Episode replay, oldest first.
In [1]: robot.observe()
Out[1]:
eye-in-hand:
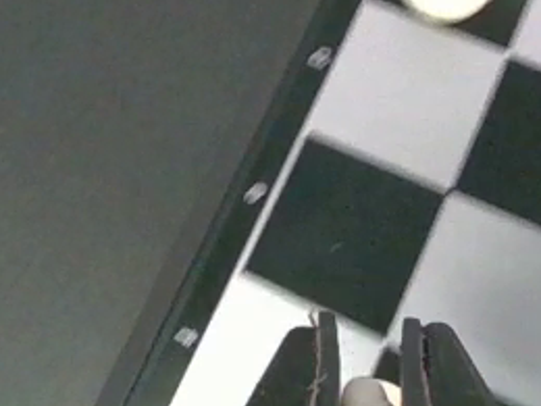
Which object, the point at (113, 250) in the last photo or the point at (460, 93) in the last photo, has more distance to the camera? In terms of distance to the camera, between the point at (113, 250) in the last photo and the point at (460, 93) in the last photo the larger belongs to the point at (113, 250) in the last photo.
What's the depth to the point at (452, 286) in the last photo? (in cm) Along the camera's viewing axis, the point at (452, 286) in the last photo is 15.7 cm out.
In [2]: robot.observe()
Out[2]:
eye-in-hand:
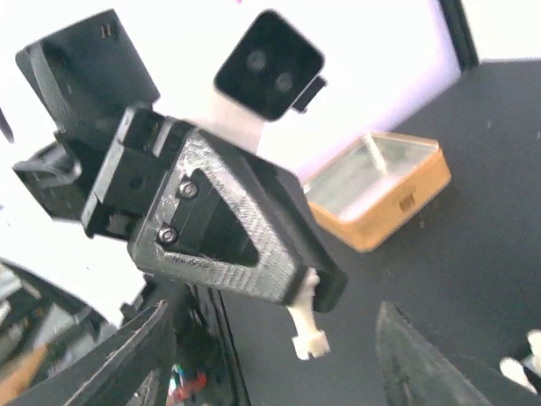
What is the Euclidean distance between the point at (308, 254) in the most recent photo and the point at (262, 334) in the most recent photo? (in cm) The distance from the point at (308, 254) in the most recent photo to the point at (262, 334) in the most recent photo is 39.3 cm.
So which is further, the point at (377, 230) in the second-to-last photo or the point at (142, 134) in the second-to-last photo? Of the point at (377, 230) in the second-to-last photo and the point at (142, 134) in the second-to-last photo, the more remote from the camera is the point at (142, 134) in the second-to-last photo.
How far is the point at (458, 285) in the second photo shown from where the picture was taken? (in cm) The point at (458, 285) in the second photo shown is at a depth of 36.6 cm.
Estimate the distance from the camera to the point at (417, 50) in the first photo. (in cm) Along the camera's viewing axis, the point at (417, 50) in the first photo is 16.6 cm out.
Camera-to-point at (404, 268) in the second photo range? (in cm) The distance between the lens and the point at (404, 268) in the second photo is 42.5 cm.
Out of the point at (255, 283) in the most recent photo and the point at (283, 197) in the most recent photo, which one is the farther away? Of the point at (255, 283) in the most recent photo and the point at (283, 197) in the most recent photo, the more remote from the camera is the point at (283, 197) in the most recent photo.
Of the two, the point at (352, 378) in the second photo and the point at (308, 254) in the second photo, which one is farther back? Between the point at (308, 254) in the second photo and the point at (352, 378) in the second photo, the one that lies farther from the camera is the point at (352, 378) in the second photo.
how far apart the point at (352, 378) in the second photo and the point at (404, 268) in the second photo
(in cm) The distance of the point at (352, 378) in the second photo from the point at (404, 268) in the second photo is about 14.7 cm.
